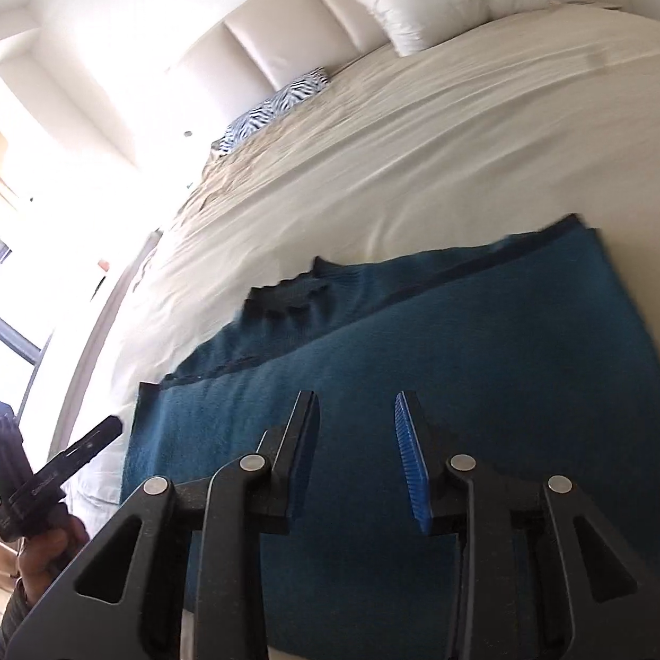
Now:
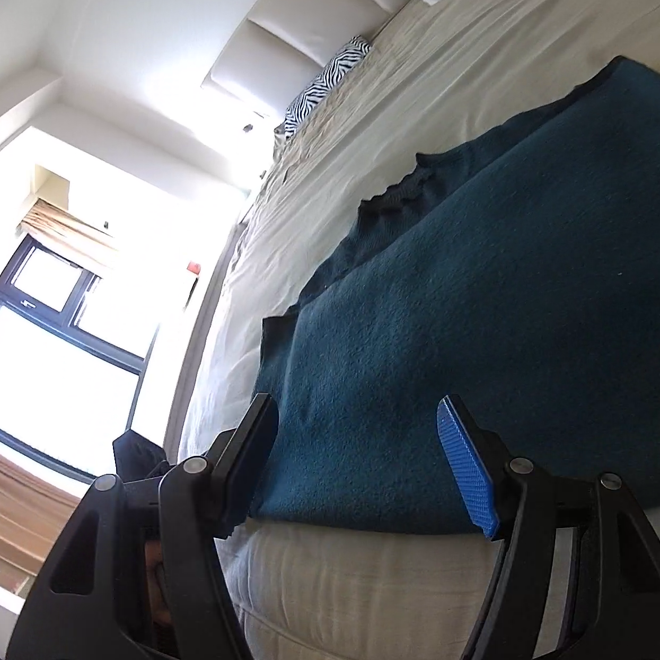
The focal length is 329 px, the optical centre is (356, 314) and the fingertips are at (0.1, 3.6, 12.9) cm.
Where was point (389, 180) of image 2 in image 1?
[284, 272]
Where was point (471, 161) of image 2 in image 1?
[366, 290]
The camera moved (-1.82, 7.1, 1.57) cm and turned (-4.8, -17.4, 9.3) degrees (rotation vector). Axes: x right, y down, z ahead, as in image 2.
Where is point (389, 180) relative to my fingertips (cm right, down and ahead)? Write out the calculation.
In image 1: (284, 272)
Lens distortion: too large to triangulate
Depth by eye ≈ 31.4 cm
Right of the camera ≈ 3.4 cm
Down from the camera ≈ -13.7 cm
Offset = (right, down, depth) − fingertips = (3.4, -13.7, 31.4) − (0.1, 3.6, 12.9) = (3.3, -17.3, 18.5) cm
Between the fingers? no
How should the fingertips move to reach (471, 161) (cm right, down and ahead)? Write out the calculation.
In image 1: (366, 290)
Lens distortion: too large to triangulate
Depth by eye ≈ 21.8 cm
Right of the camera ≈ 8.7 cm
Down from the camera ≈ -11.5 cm
Offset = (right, down, depth) − fingertips = (8.7, -11.5, 21.8) − (0.1, 3.6, 12.9) = (8.6, -15.1, 8.9) cm
Between the fingers? no
